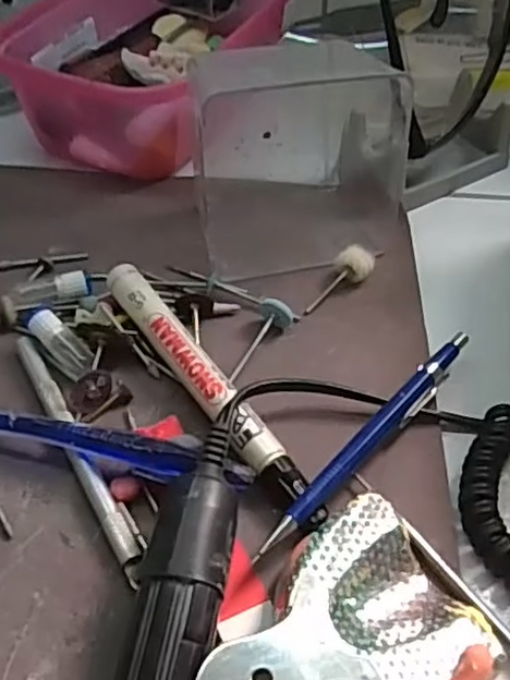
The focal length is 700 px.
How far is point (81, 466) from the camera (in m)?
0.27
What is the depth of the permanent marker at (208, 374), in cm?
28.7
